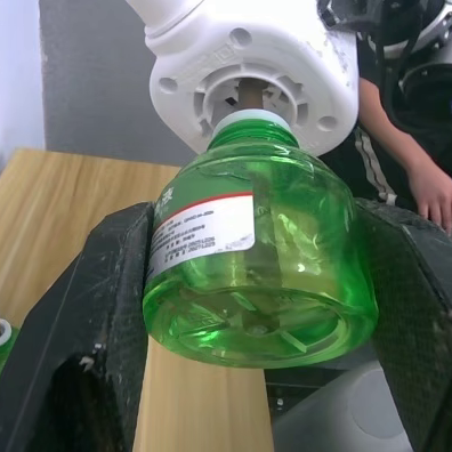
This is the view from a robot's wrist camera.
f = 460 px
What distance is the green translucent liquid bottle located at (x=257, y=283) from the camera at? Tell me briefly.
About 69 millimeters.
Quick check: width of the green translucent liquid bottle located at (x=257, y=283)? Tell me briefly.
Roughly 38 millimeters.
